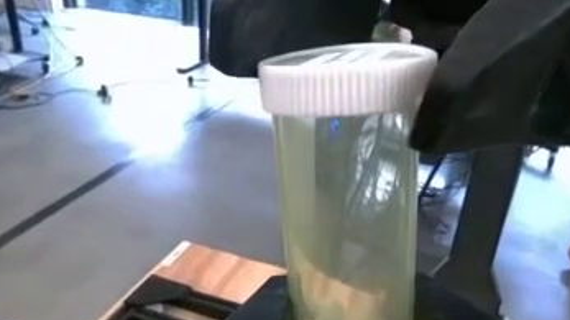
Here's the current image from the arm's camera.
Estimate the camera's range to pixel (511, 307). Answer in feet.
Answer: 6.1
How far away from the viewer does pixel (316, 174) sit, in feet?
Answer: 0.3
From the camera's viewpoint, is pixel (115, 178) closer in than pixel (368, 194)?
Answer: no
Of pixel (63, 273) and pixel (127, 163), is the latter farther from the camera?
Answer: yes
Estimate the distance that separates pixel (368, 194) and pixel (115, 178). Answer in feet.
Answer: 9.1
